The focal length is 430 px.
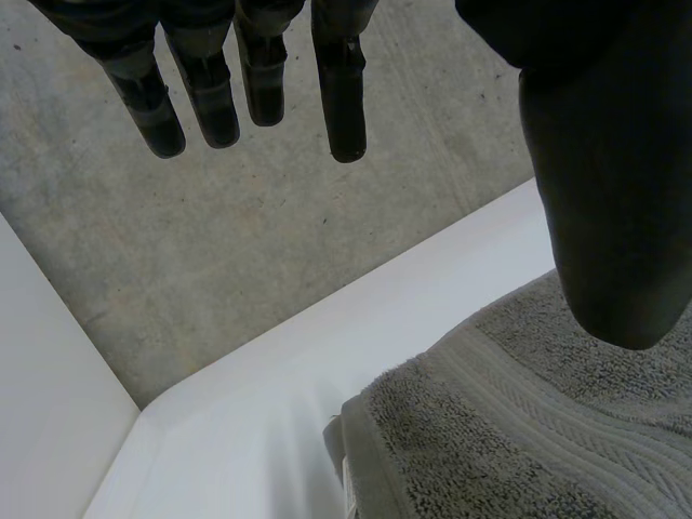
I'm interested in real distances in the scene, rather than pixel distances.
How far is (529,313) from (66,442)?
443mm

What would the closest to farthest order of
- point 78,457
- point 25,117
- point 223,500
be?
point 223,500
point 78,457
point 25,117

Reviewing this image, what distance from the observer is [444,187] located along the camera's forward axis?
0.656 meters

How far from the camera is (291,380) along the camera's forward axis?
435mm

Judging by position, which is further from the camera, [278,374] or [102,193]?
[102,193]

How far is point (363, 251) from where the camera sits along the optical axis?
0.640 metres

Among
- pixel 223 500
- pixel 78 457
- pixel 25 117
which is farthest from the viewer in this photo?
pixel 25 117

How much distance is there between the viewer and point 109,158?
54.9cm

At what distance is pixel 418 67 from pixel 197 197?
37.2 cm

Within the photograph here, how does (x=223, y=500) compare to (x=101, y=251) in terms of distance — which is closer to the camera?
(x=223, y=500)

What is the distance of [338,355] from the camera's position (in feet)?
1.428

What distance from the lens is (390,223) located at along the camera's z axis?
2.112ft

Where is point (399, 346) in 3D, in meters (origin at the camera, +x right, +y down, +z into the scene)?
(0.049, 0.077, 0.393)

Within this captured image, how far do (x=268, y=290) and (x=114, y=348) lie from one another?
0.224 meters

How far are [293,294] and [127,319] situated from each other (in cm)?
23.0

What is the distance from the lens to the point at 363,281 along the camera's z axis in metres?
0.616

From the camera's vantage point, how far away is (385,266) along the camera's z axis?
2.073ft

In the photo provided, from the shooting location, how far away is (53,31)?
52.1 cm

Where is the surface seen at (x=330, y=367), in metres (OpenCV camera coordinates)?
(-0.017, 0.103, 0.419)

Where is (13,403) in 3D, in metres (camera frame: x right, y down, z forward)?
(-0.303, 0.128, 0.382)

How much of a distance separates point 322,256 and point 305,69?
0.264 metres

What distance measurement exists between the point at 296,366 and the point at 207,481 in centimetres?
14.9

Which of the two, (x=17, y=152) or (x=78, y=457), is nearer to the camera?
(x=78, y=457)
